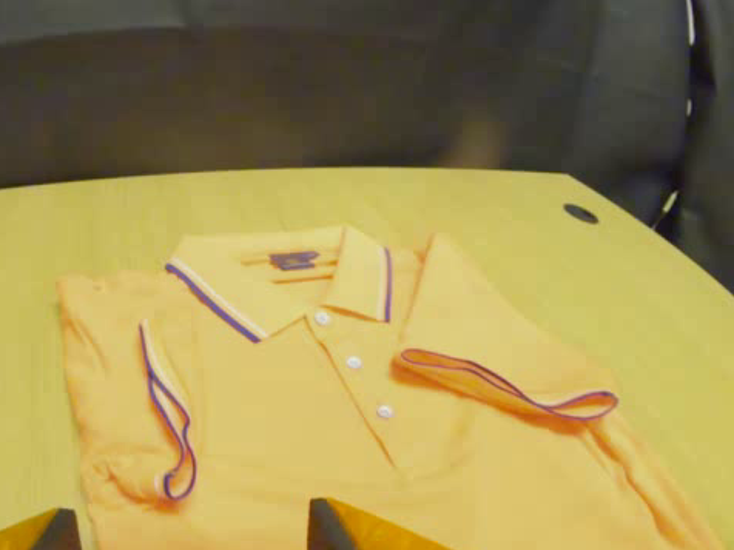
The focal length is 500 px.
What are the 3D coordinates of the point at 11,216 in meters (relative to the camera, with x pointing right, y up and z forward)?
(-0.331, 0.070, 0.376)

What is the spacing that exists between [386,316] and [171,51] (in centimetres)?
38.8

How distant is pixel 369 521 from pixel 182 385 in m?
0.157

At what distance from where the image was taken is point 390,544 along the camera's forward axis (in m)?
0.116

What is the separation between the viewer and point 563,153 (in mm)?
789

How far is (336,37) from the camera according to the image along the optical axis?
523 millimetres

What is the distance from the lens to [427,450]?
0.838 ft

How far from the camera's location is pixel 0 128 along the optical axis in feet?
1.336

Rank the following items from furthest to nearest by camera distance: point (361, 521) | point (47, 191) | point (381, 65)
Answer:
1. point (381, 65)
2. point (47, 191)
3. point (361, 521)

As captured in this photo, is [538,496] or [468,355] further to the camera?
[468,355]

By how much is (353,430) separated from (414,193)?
0.388m

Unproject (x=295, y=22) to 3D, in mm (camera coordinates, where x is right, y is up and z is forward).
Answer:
(-56, 326, 493)

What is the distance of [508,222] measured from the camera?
0.566 meters

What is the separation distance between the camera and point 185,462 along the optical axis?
0.200m

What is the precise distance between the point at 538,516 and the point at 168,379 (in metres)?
0.224

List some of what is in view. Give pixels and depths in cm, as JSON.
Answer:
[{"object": "shirt", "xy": [286, 452], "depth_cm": 23.3}]

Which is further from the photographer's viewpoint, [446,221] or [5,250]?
[446,221]

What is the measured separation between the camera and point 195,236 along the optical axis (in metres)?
0.377
